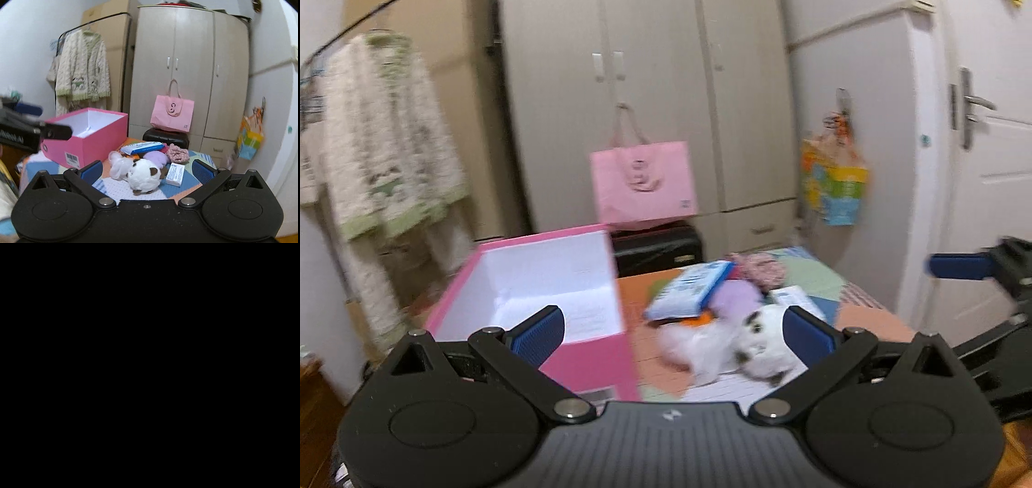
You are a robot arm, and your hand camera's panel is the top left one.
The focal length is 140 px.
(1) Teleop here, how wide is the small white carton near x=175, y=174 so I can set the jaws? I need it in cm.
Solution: 4.4cm
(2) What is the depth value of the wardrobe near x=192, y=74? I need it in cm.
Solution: 106.7cm
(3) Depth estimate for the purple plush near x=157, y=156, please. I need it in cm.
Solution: 40.8cm
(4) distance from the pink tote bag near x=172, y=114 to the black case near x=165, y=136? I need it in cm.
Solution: 18.3cm
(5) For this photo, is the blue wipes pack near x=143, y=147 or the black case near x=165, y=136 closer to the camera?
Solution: The blue wipes pack
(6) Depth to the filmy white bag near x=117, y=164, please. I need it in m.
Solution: 0.335m
